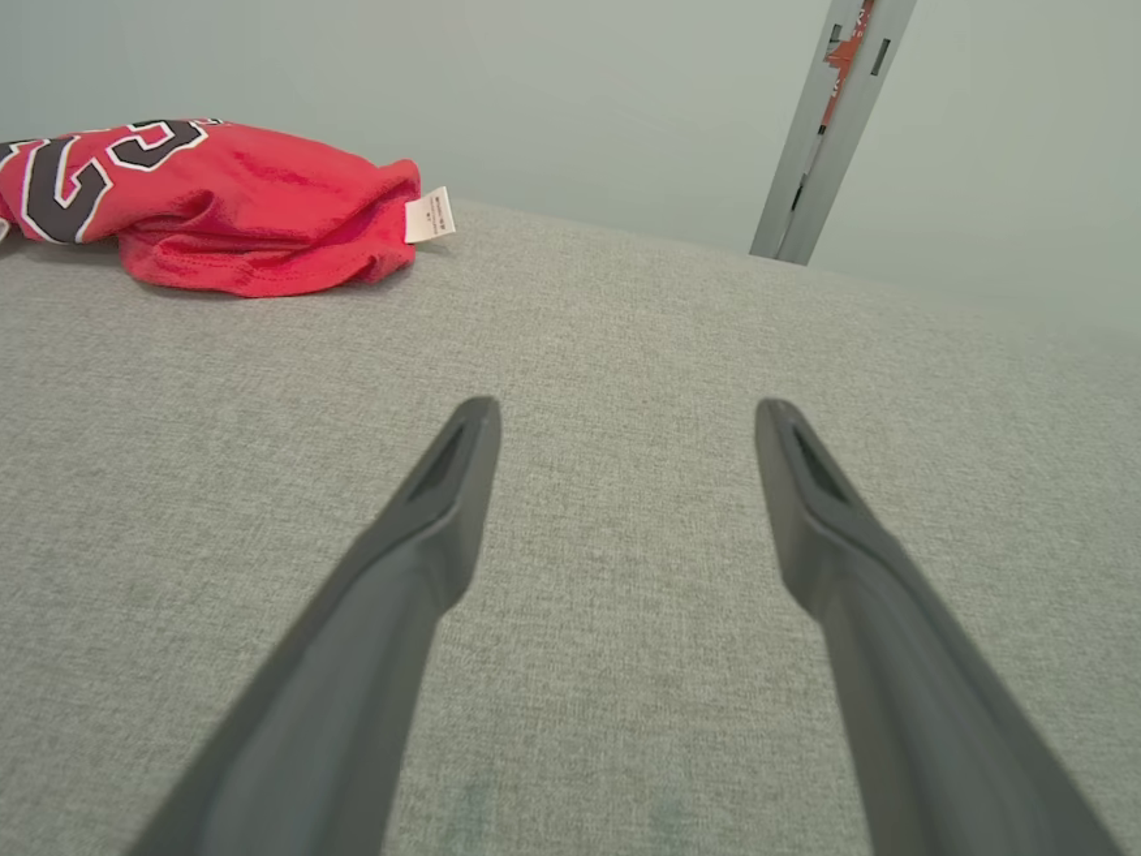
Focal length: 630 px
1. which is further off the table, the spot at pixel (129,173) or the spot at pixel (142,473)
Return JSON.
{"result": "spot at pixel (129,173)"}
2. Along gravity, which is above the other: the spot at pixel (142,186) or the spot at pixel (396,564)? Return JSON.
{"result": "spot at pixel (396,564)"}
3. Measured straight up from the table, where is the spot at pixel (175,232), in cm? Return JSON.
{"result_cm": 1.8}
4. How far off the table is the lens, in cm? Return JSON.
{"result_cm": 17.8}
